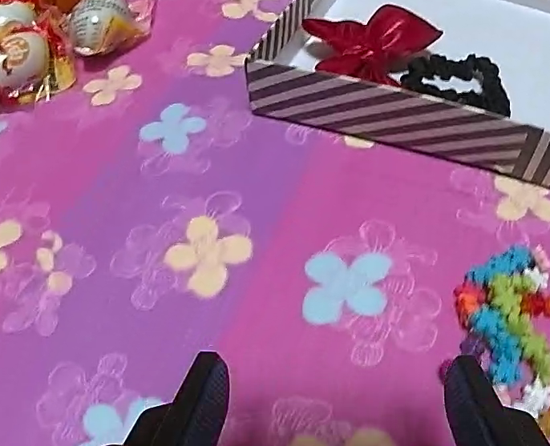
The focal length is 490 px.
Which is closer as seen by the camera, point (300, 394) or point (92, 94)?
point (300, 394)

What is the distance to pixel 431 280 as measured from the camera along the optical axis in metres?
0.199

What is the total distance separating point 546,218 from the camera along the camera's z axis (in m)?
0.216

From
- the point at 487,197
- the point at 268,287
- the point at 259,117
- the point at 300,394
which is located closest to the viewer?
the point at 300,394

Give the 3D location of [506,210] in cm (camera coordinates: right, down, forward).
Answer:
(11.1, -0.7, 22.0)

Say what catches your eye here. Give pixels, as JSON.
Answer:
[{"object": "multicoloured woven bracelet", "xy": [525, 342]}]

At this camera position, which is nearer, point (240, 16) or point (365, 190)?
point (365, 190)

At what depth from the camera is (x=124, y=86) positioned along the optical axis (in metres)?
0.302

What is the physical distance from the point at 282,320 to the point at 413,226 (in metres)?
0.075

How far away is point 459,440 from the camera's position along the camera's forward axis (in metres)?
0.096

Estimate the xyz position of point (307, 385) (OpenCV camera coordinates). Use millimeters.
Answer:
(11, 60, 174)

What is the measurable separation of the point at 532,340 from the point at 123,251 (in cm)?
17.8

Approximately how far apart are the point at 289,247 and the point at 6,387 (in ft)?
0.455

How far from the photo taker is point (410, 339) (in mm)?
183

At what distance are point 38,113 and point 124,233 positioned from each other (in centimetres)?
13.4

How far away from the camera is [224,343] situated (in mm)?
188

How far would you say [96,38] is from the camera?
30.2 cm

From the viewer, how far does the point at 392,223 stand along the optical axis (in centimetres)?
21.9
